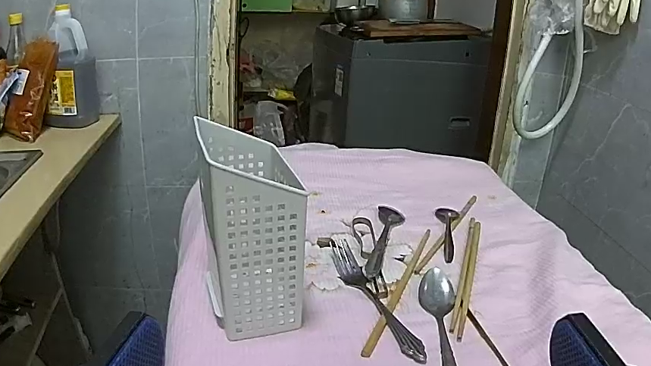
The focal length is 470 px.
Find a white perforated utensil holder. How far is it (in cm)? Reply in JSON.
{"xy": [252, 198], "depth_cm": 33.0}
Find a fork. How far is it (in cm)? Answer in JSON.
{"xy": [345, 263], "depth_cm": 50.4}
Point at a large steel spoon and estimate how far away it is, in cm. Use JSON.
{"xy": [438, 293], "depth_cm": 44.2}
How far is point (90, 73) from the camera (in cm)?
81.5
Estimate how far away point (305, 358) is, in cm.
37.0
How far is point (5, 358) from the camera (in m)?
0.67
